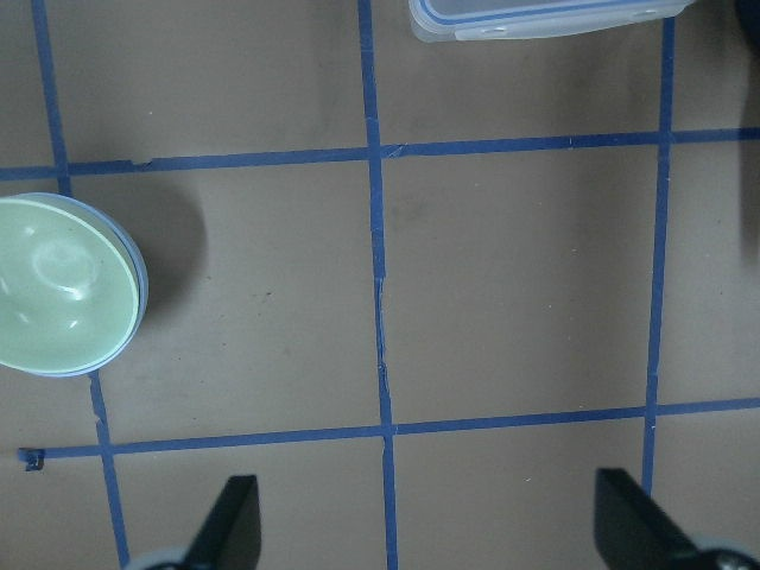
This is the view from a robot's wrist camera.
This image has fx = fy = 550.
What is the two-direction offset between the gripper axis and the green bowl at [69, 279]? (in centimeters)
25.9 centimeters left, 3.1 centimeters up.

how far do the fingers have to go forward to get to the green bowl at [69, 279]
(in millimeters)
278 millimeters.

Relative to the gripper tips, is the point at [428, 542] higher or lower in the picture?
Lower.

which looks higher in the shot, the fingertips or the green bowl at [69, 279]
The green bowl at [69, 279].

